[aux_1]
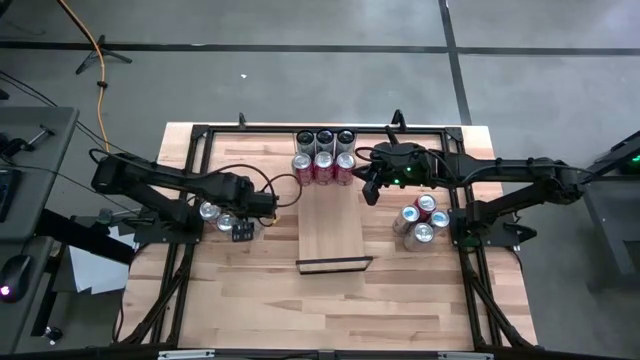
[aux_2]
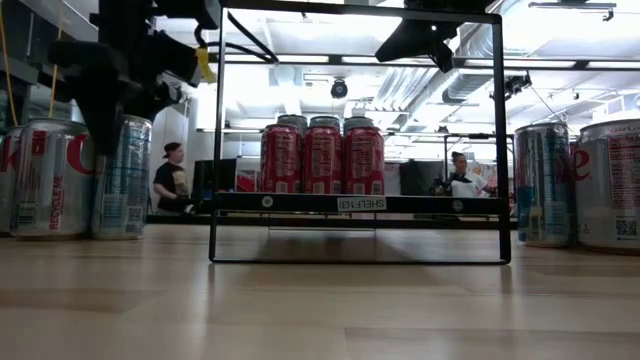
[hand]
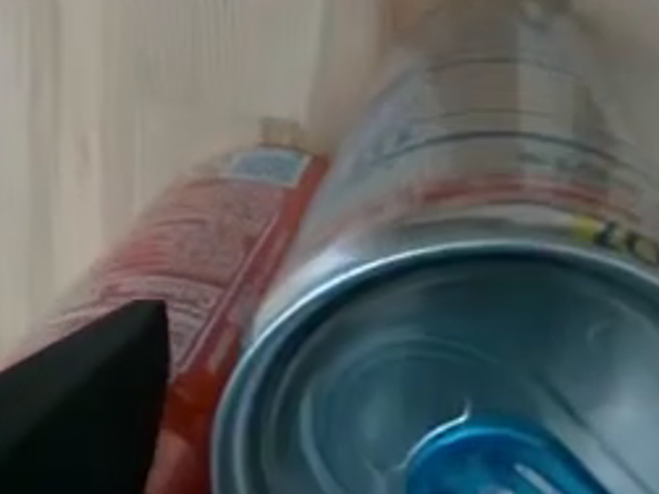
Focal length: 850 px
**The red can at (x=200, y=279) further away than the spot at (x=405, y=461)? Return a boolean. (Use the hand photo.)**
true

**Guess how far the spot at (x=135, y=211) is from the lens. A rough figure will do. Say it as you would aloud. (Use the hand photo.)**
two hundred twenty-three millimetres

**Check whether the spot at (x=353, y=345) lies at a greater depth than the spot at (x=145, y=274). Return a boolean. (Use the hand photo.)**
false

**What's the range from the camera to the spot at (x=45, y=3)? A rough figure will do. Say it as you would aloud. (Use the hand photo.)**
two hundred three millimetres

